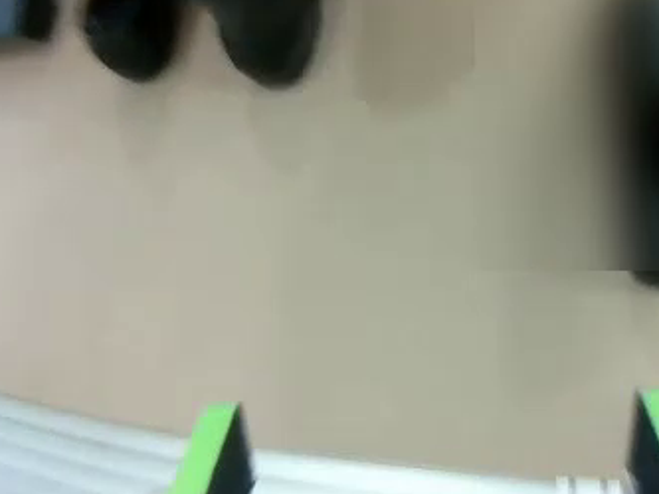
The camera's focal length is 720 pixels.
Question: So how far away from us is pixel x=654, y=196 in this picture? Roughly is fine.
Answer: 17in

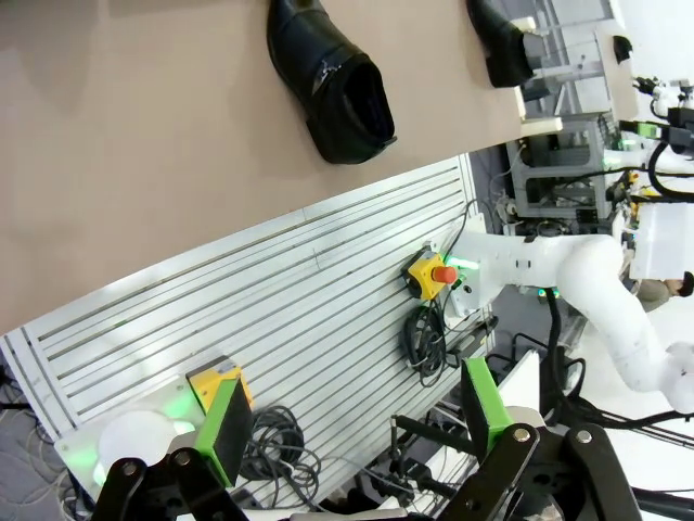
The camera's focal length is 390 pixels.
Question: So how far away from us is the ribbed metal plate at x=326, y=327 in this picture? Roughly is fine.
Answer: 29in

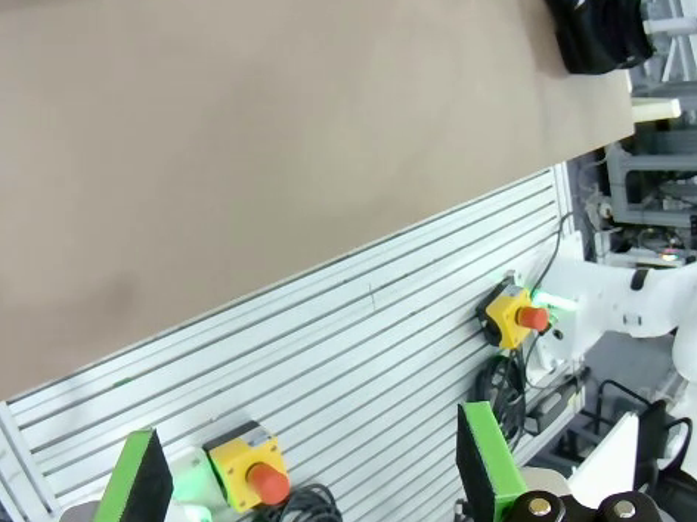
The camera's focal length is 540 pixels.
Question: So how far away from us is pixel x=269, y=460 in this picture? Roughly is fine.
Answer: 23in

